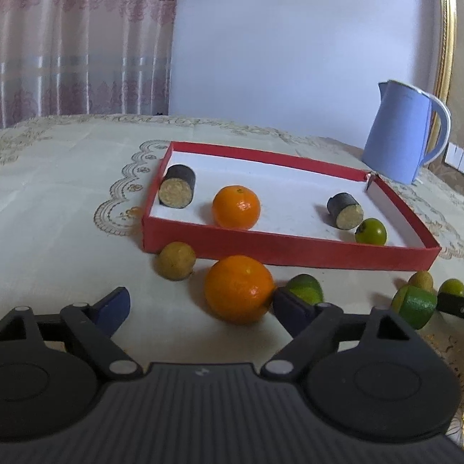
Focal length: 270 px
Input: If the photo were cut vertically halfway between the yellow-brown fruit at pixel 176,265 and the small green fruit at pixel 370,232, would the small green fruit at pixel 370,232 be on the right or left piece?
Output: right
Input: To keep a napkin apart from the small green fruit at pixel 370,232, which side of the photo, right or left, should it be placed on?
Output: left
